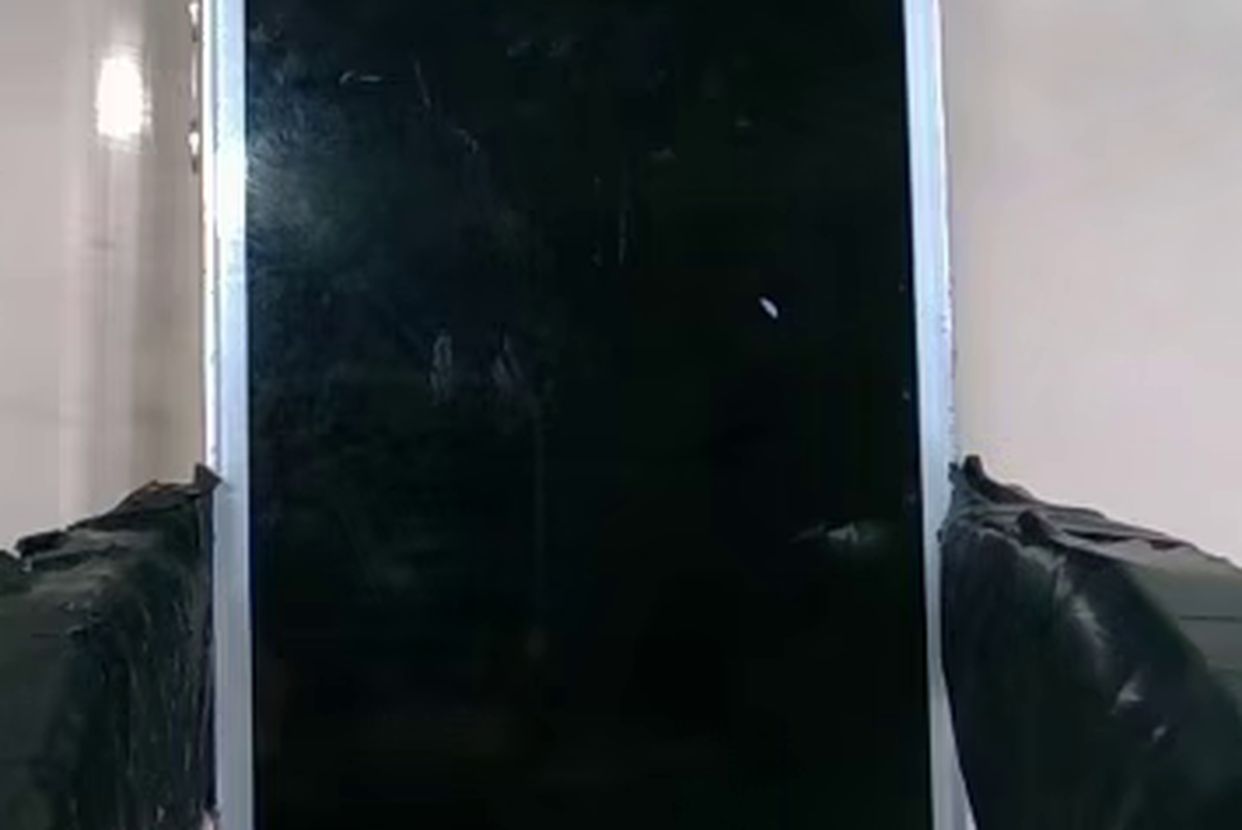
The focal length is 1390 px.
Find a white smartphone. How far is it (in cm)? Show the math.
Position in the image: (572, 439)
Edges: (207, 435), (949, 419)
Span in the image = sqrt((949 - 207)^2 + (435 - 419)^2) = 742 px
Physical span ≈ 5.2 cm
Distance = focal length * physical span / span in the image = 1390 * 5.2 / 742 = 9.7 cm
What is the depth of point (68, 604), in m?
0.08
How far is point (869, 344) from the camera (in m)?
0.10
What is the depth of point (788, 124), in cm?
9.9
